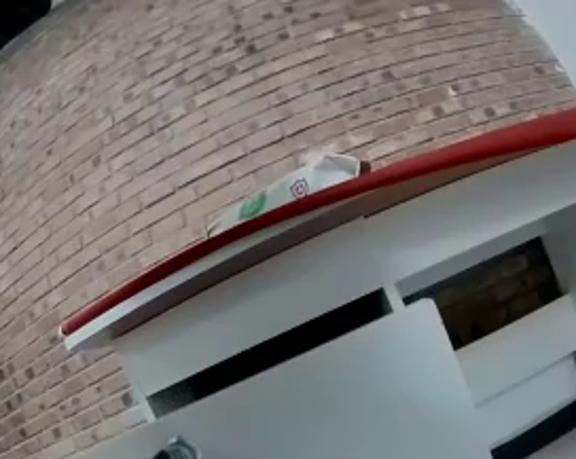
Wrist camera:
Find the real distance, not the image one, between the spot at pixel 333,51 and the spot at pixel 566,172. Tell me briefly.
=> Close to 36.5 inches.
Say which is more distant from the camera: the spot at pixel 310,240 or the spot at pixel 462,339. Tell me briefly.
=> the spot at pixel 462,339
Quick one: how much further out is the spot at pixel 333,51 than the spot at pixel 566,172? Tell me briefly.
=> Just about 29.3 inches.
How far does the camera sit from the spot at pixel 388,155? Tell me briefly.
=> The camera is 37.3 inches from the spot at pixel 388,155.
How far into the scene is the spot at pixel 168,85, counting from the camera? Tell me briefly.
=> Looks like 44.4 inches.
In three-dimensional space, how far apart are the spot at pixel 168,85 and the spot at pixel 388,155? Tell me briefly.
=> 31.0 inches or so.
does the camera sit more than 87 inches from the spot at pixel 335,106
Answer yes or no.
=> No
Please estimate how far the spot at pixel 462,339 lies from the spot at pixel 335,106. Tell me briefly.
=> Just about 31.8 inches.
